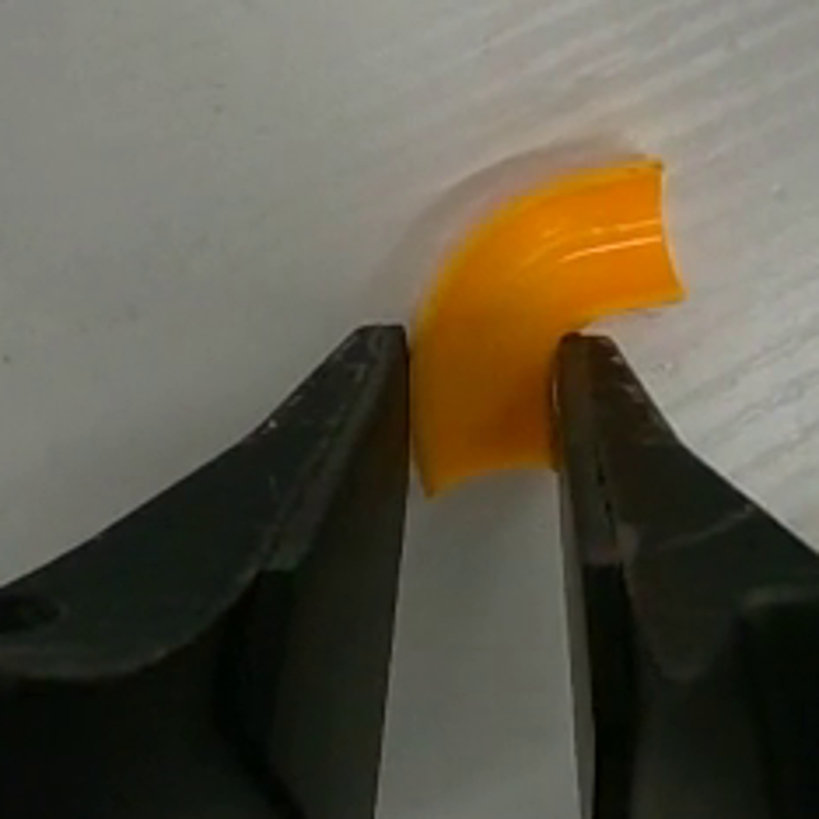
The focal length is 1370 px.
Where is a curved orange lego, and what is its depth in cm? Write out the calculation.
Position in the image: (544, 295)
Edges: (417, 466), (654, 158)
Size in the image = sqrt((654 - 417)^2 + (466 - 158)^2) = 389 px
Actual size: about 4.3 cm
Depth = focal length * actual size / size in the image = 1370 * 4.3 / 389 = 15.1 cm
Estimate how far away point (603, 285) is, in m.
0.15
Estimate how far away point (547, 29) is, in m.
0.15
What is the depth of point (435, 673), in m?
0.16
